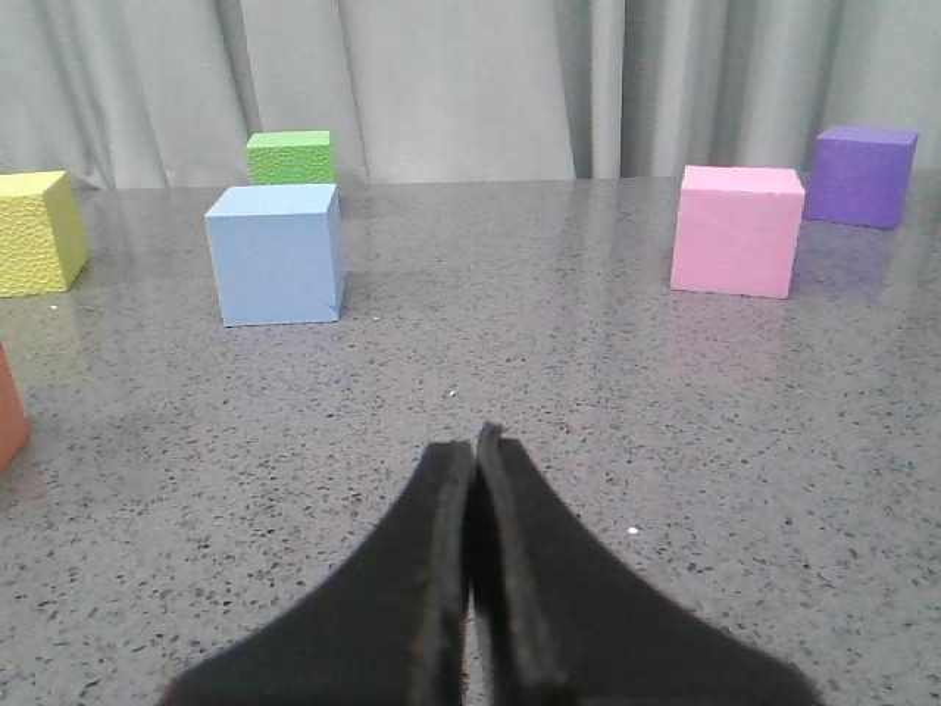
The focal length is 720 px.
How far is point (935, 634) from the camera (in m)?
0.192
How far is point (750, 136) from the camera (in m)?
0.688
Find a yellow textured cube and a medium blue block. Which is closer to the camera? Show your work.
Yellow textured cube: pixel (44, 249), depth ~ 42.5 cm
Medium blue block: pixel (272, 234), depth ~ 36.5 cm
Depths: 36.5 < 42.5
Closer: medium blue block
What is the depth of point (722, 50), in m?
0.683
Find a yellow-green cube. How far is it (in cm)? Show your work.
Pixel: (283, 158)
Edge pixels: (247, 158), (331, 156)
Size in pixels = sqrt((331 - 247)**2 + (158 - 156)**2) = 84 px
Actual size ~ 6.0 cm
Depth = focal length * actual size / size in pixels = 720 * 6.0 / 84 = 51.4 cm
